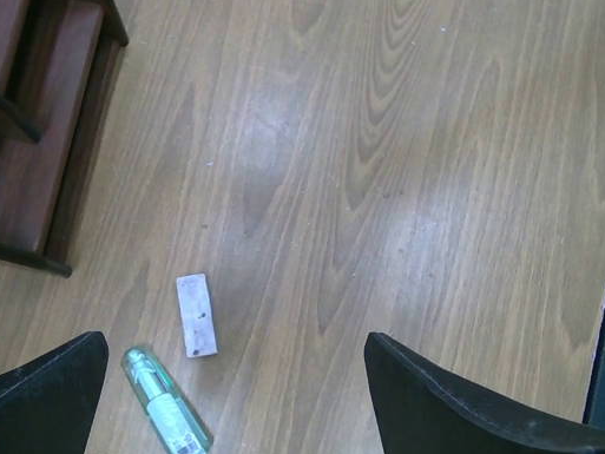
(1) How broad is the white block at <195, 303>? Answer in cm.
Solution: 2.0 cm
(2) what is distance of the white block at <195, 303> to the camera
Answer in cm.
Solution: 31.0 cm
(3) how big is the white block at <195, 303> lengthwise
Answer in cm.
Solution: 5.4 cm
